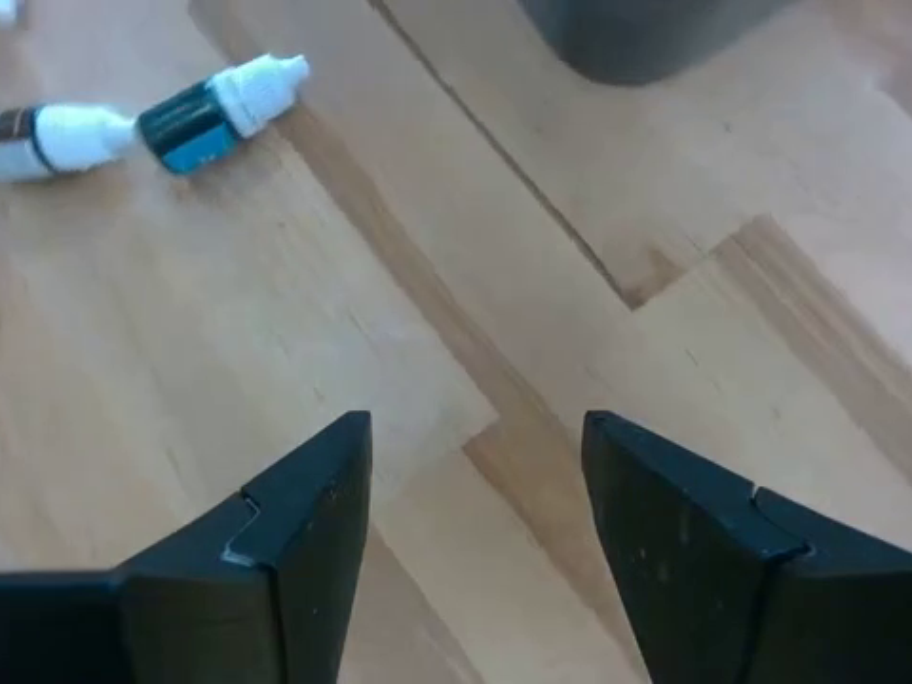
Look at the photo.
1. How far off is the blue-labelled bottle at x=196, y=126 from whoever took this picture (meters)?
0.163
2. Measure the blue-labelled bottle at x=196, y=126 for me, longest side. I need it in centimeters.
4.7
